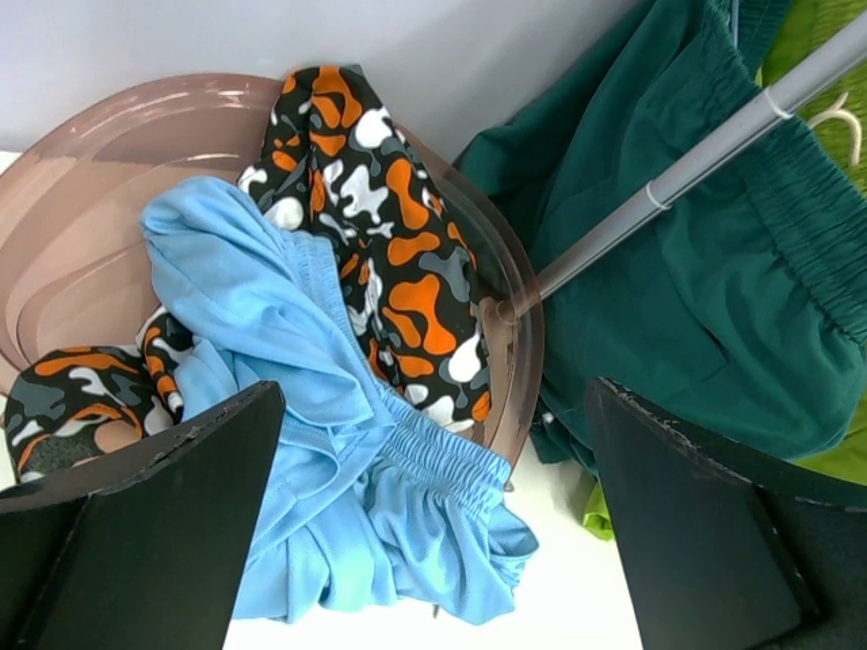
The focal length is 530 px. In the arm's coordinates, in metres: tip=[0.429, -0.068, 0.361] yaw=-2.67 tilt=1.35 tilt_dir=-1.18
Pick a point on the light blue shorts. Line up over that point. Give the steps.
Light blue shorts: at (291, 379)
Where the gripper would land: (323, 490)
Error right in the image ≈ -0.028 m
Error up in the image ≈ 0.080 m
Image right, in the arm's axes = (cos(yaw), sin(yaw)) = (cos(-2.67), sin(-2.67)) = (-0.891, -0.454)
Image up, in the arm's axes = (-sin(yaw), cos(yaw)) = (0.454, -0.891)
Move = error right * image right + error up * image up = -0.028 * (-0.891, -0.454) + 0.080 * (0.454, -0.891) = (0.061, -0.059) m
New position = tip + move = (0.429, -0.068) + (0.061, -0.059) = (0.490, -0.127) m
Distance to move = sqrt(0.061^2 + (-0.059)^2) = 0.085 m
Lined up to begin with (within 0.02 m)? 0.085 >= 0.02, so no
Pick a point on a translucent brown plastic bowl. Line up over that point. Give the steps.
Translucent brown plastic bowl: at (122, 127)
Where the gripper would land: (323, 490)
Error right in the image ≈ -0.179 m
Error up in the image ≈ 0.269 m
Image right, in the arm's axes = (cos(yaw), sin(yaw)) = (cos(-2.67), sin(-2.67)) = (-0.891, -0.454)
Image up, in the arm's axes = (-sin(yaw), cos(yaw)) = (0.454, -0.891)
Move = error right * image right + error up * image up = -0.179 * (-0.891, -0.454) + 0.269 * (0.454, -0.891) = (0.282, -0.158) m
New position = tip + move = (0.429, -0.068) + (0.282, -0.158) = (0.711, -0.226) m
Distance to move = sqrt(0.282^2 + (-0.158)^2) = 0.323 m
Lined up to begin with (within 0.02 m)? 0.323 >= 0.02, so no
